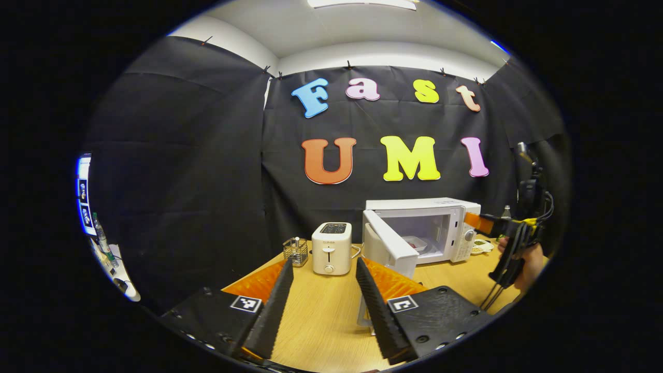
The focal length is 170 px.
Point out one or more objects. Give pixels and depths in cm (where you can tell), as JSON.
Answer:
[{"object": "table", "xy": [321, 331]}, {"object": "toaster", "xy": [331, 247], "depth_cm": 43.4}]

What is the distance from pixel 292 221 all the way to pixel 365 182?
1.530ft

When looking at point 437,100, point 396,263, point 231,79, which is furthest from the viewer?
point 437,100

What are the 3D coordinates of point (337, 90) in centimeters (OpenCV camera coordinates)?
(5.5, -70.1, 87.1)

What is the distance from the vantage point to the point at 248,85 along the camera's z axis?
0.755m

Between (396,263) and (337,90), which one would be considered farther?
(337,90)

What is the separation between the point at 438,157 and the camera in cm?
75.7

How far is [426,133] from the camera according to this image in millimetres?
779

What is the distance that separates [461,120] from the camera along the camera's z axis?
70.2 cm

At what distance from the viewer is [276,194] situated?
0.898 meters

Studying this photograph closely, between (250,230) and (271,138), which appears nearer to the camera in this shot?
(250,230)

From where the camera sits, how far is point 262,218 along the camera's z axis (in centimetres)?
83.0

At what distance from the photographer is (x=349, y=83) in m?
0.857

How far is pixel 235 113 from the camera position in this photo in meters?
0.709

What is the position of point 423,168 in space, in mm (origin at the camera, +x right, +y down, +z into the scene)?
(508, -124, 778)

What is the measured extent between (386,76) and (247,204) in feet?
4.035

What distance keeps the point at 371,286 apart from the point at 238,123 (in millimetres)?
947

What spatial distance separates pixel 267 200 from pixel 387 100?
978mm
